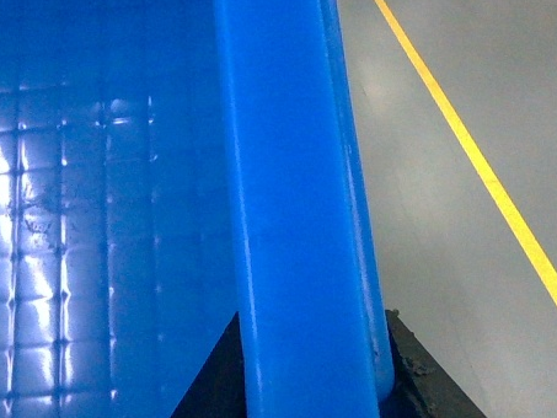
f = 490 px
Between point (42, 86) and point (301, 229), the object deeper in the scene is point (42, 86).
The camera is separated from point (116, 201) by 0.23 meters.
Ranking point (176, 335) and point (86, 43) by depth, the farther comes out as point (86, 43).
Point (197, 294) has a depth from the camera of 0.22 meters.
The depth of point (78, 364) is 0.21 meters.
